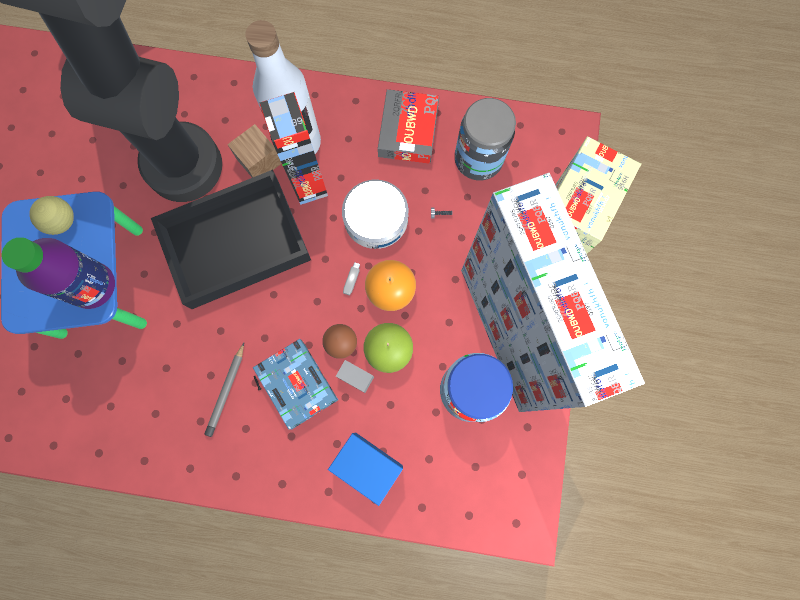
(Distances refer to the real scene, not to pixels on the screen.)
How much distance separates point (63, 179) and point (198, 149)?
0.20m

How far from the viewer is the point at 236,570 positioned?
150.2 centimetres

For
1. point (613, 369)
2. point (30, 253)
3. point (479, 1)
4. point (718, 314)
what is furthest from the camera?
point (479, 1)

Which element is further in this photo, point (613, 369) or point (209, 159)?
point (209, 159)

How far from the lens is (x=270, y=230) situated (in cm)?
79.3

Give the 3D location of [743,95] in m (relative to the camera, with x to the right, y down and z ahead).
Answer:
(1.003, -0.597, 1.761)

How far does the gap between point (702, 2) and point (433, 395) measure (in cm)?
171.3

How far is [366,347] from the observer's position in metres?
0.72

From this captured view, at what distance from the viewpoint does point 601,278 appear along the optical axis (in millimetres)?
1651

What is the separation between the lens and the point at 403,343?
715 millimetres

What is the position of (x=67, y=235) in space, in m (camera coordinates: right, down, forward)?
(-0.380, -0.074, 0.689)

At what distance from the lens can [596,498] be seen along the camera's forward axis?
1537 mm

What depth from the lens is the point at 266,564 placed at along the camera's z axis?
59.23 inches

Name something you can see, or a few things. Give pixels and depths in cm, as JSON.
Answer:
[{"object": "bottle", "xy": [59, 271], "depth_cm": 57.8}, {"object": "ball", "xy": [339, 341], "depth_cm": 72.4}]

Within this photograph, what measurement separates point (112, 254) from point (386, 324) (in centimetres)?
32.4

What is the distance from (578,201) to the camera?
60.8 centimetres

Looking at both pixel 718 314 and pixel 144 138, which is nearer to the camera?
pixel 144 138

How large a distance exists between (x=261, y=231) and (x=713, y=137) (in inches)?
58.44
